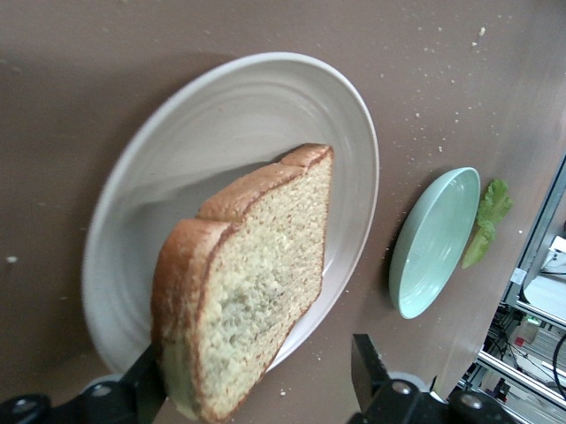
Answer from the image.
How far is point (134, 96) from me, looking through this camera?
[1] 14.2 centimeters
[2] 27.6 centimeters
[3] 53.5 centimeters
[1]
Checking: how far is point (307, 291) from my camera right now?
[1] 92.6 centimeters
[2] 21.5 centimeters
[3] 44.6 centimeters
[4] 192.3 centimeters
[2]
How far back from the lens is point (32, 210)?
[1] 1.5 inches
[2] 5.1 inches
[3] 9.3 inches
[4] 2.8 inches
[2]
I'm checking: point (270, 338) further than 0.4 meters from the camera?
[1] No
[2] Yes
[1]
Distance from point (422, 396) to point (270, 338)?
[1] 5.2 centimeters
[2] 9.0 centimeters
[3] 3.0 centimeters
[2]
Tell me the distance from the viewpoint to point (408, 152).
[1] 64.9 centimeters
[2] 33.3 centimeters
[2]
